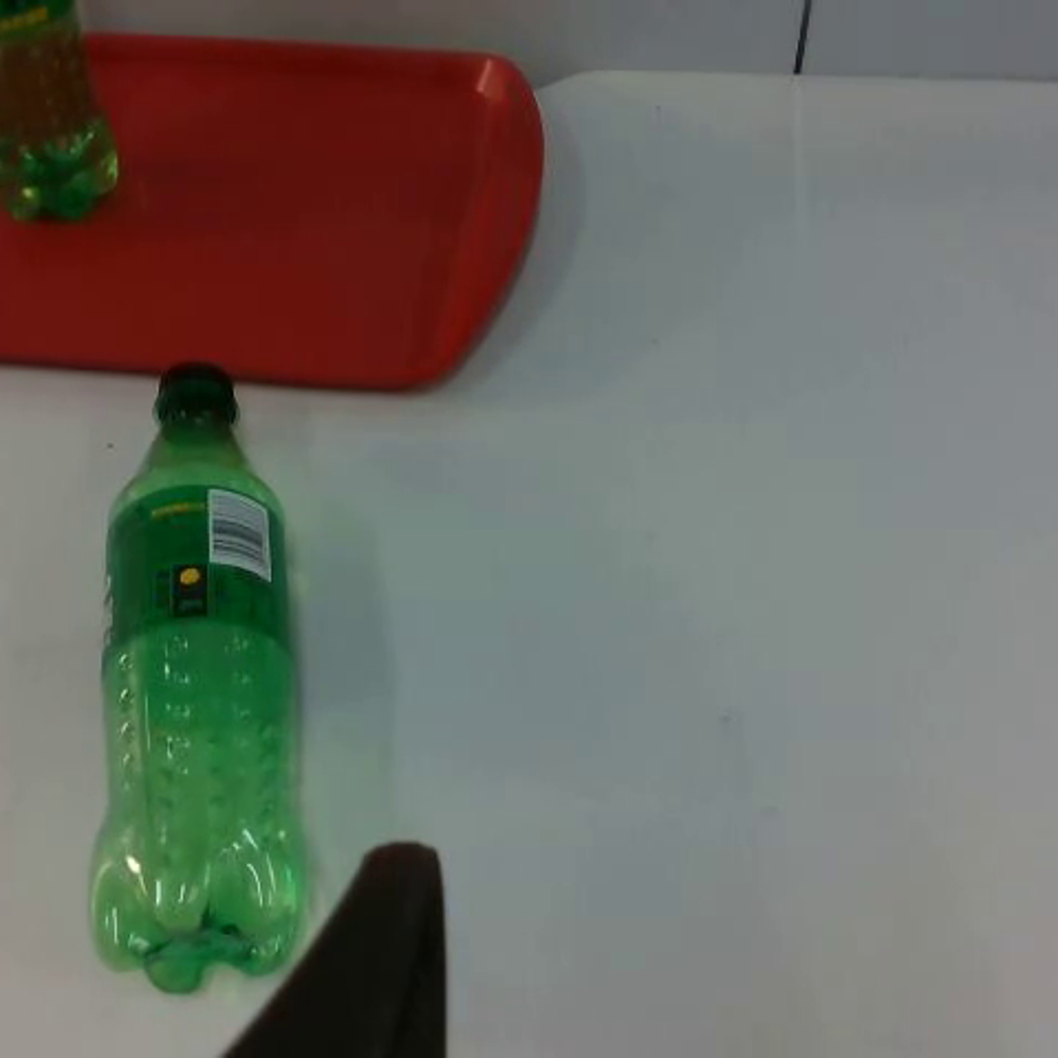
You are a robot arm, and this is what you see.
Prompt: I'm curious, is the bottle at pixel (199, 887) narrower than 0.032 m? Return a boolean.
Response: False

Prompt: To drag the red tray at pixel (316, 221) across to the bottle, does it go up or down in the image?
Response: Down.

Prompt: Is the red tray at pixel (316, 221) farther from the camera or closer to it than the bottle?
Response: Farther.

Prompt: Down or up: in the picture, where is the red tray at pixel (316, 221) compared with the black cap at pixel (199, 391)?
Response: Up.

